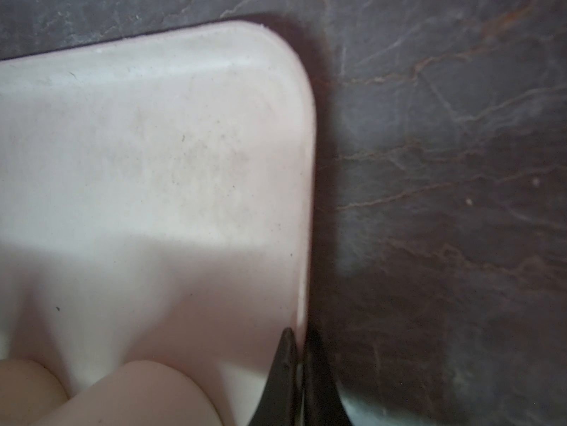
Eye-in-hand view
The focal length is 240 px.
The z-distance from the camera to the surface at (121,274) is 5.0 inches.
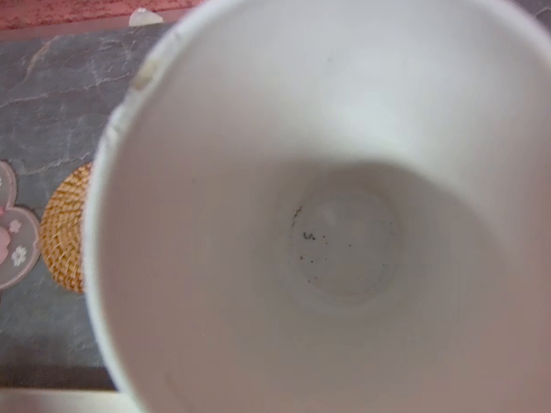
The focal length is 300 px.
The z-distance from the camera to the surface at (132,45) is 13.0 inches.
